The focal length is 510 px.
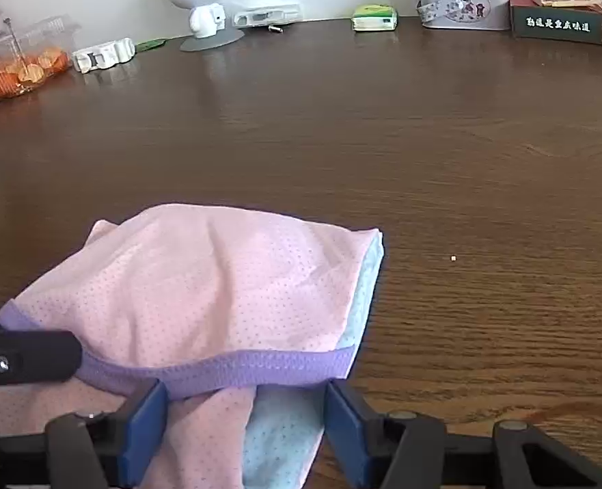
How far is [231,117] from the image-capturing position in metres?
0.40

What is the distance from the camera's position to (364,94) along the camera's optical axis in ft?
1.28

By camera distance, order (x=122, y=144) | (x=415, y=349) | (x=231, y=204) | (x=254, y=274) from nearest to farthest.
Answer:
(x=254, y=274) → (x=415, y=349) → (x=231, y=204) → (x=122, y=144)

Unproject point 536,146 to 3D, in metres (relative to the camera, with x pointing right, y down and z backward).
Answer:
(0.149, -0.063, -0.294)

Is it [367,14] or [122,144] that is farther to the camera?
[367,14]

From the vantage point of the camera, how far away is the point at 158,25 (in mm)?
727

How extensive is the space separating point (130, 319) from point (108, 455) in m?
0.09

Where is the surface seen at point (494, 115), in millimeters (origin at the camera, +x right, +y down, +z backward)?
(137, -91, -333)

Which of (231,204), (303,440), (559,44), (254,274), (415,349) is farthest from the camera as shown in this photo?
(559,44)

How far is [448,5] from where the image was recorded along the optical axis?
510 mm

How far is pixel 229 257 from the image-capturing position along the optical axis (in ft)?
0.56

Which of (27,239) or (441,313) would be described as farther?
(27,239)

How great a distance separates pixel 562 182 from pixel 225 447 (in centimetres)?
23.2

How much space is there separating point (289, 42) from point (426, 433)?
0.55 meters

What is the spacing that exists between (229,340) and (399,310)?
8.4 cm

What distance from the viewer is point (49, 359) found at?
5.72 inches

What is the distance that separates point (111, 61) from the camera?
65.0 centimetres

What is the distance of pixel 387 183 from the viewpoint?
0.28 m

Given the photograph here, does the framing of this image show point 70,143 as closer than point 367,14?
Yes

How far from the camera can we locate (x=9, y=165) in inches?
16.81

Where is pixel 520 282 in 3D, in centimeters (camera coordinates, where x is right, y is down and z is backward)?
(9.5, 1.5, -20.4)

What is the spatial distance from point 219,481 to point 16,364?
0.07 metres

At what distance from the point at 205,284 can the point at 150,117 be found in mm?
318
